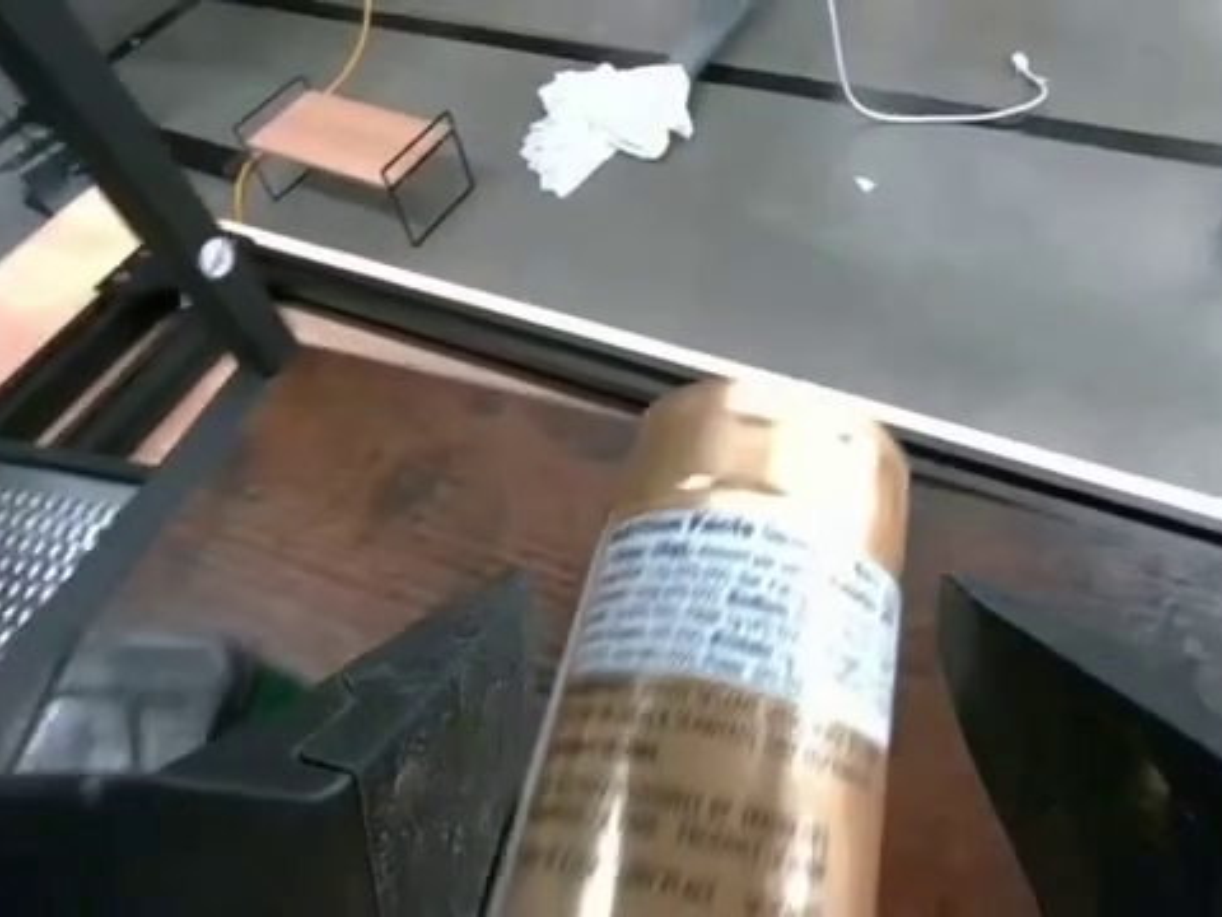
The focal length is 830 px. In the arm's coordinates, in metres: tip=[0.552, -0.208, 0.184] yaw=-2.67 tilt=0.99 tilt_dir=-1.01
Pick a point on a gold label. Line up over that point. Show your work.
Gold label: pixel (742, 635)
Going straight down, the gripper lands at: (746, 602)
Error right in the picture ≈ -0.001 m
Error up in the picture ≈ -0.012 m
Picture right, in the arm's axes = (cos(yaw), sin(yaw)) = (cos(-2.67), sin(-2.67)) = (-0.891, -0.454)
Picture up, in the arm's axes = (-sin(yaw), cos(yaw)) = (0.454, -0.891)
Move = error right · picture right + error up · picture up = -0.001 · (-0.891, -0.454) + (-0.012) · (0.454, -0.891) = (-0.005, 0.011) m
Target = tip + move = (0.552, -0.208) + (-0.005, 0.011) = (0.547, -0.197) m
Length of the move = √((-0.005)² + 0.011²) = 0.012 m
Lined up already (within 0.02 m)? 0.012 < 0.02, so yes
